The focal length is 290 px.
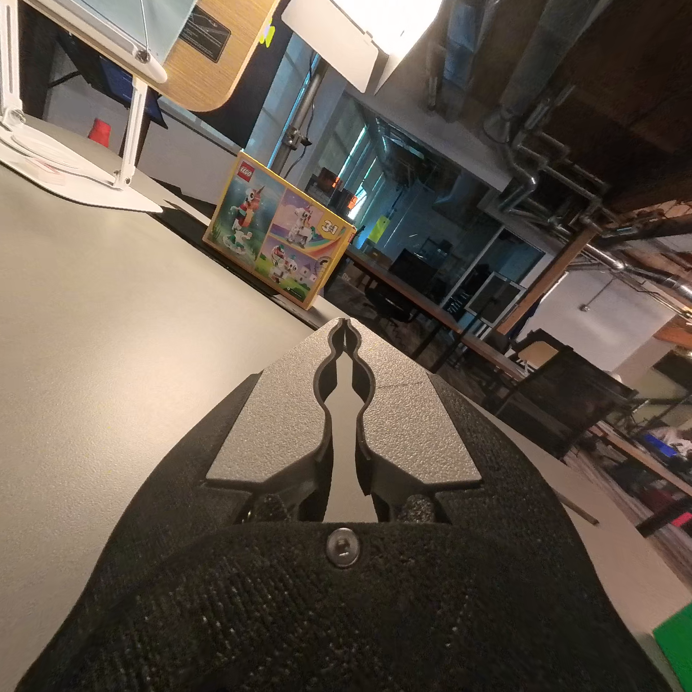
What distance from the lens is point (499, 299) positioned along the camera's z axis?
6.189ft

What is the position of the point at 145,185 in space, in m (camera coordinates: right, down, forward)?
(-0.363, -0.290, 0.525)

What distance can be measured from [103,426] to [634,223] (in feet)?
17.188

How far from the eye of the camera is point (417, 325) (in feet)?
16.323

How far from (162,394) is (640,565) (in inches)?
22.80

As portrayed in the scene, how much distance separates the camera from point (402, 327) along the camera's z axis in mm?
4307

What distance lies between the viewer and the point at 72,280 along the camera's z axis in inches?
8.67

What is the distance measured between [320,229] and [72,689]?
1.420 feet

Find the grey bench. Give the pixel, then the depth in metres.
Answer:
(93, 318), 0.201 metres

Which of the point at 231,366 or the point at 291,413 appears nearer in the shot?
the point at 291,413

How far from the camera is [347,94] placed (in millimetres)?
4527

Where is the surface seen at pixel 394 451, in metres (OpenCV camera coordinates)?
(0.012, 0.026, 0.071)

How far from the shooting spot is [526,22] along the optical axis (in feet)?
8.443

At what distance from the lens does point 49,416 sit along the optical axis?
5.37 inches

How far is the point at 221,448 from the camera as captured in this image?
7.2 centimetres

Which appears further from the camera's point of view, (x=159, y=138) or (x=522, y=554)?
(x=159, y=138)

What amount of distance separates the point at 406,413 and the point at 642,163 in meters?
5.213

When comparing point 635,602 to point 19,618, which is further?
point 635,602
